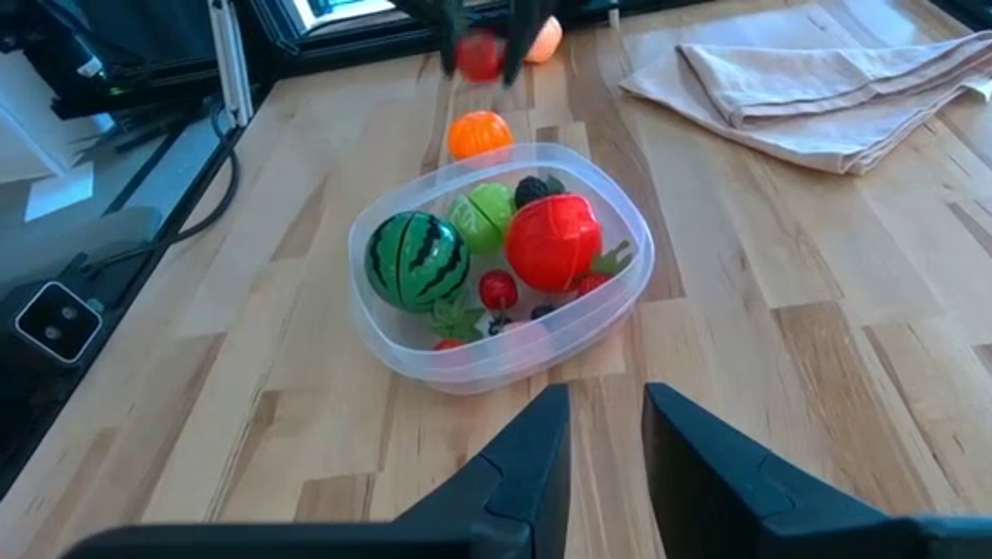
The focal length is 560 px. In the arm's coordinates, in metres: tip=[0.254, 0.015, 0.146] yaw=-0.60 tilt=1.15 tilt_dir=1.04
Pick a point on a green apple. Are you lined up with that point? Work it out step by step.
Green apple: at (483, 208)
Spot straight below the gripper: below the image
Gap right in the image ≈ -0.072 m
Gap up in the image ≈ 0.211 m
Image right, in the arm's axes = (cos(yaw), sin(yaw)) = (cos(-0.60), sin(-0.60)) = (0.825, -0.565)
Image up, in the arm's axes = (-sin(yaw), cos(yaw)) = (0.565, 0.825)
Move = gap right · image right + gap up · image up = -0.072 · (0.825, -0.565) + 0.211 · (0.565, 0.825) = (0.060, 0.215) m
New position = tip + move = (0.254, 0.015) + (0.060, 0.215) = (0.314, 0.230) m
Distance to move = √(0.060² + 0.215²) = 0.223 m
Lined up (within 0.02 m)? 0.223 ≥ 0.02, so no
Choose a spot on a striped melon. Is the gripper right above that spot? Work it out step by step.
Striped melon: at (418, 255)
Spot straight below the gripper: below the image
Gap right in the image ≈ -0.104 m
Gap up in the image ≈ 0.173 m
Image right, in the arm's axes = (cos(yaw), sin(yaw)) = (cos(-0.60), sin(-0.60)) = (0.825, -0.565)
Image up, in the arm's axes = (-sin(yaw), cos(yaw)) = (0.565, 0.825)
Move = gap right · image right + gap up · image up = -0.104 · (0.825, -0.565) + 0.173 · (0.565, 0.825) = (0.012, 0.201) m
New position = tip + move = (0.254, 0.015) + (0.012, 0.201) = (0.266, 0.216) m
Distance to move = √(0.012² + 0.201²) = 0.201 m
Lined up (within 0.02 m)? 0.201 ≥ 0.02, so no
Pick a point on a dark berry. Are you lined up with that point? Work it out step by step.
Dark berry: at (533, 190)
Spot straight below the gripper: below the image
Gap right in the image ≈ -0.042 m
Gap up in the image ≈ 0.224 m
Image right, in the arm's axes = (cos(yaw), sin(yaw)) = (cos(-0.60), sin(-0.60)) = (0.825, -0.565)
Image up, in the arm's axes = (-sin(yaw), cos(yaw)) = (0.565, 0.825)
Move = gap right · image right + gap up · image up = -0.042 · (0.825, -0.565) + 0.224 · (0.565, 0.825) = (0.092, 0.209) m
New position = tip + move = (0.254, 0.015) + (0.092, 0.209) = (0.346, 0.224) m
Distance to move = √(0.092² + 0.209²) = 0.228 m
Lined up (within 0.02 m)? 0.228 ≥ 0.02, so no
